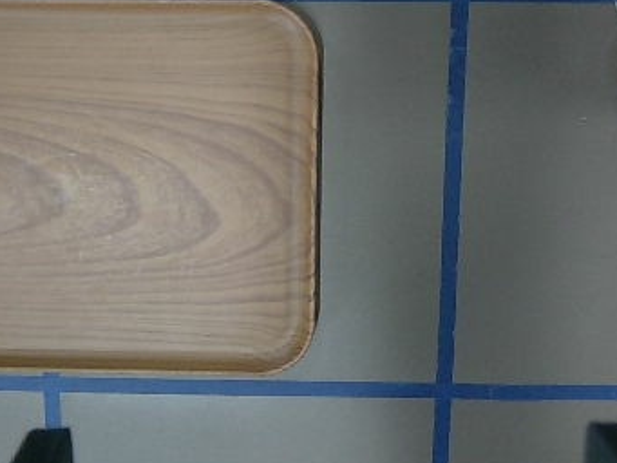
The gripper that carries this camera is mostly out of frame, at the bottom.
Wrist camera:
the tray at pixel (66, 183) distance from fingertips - 365 mm
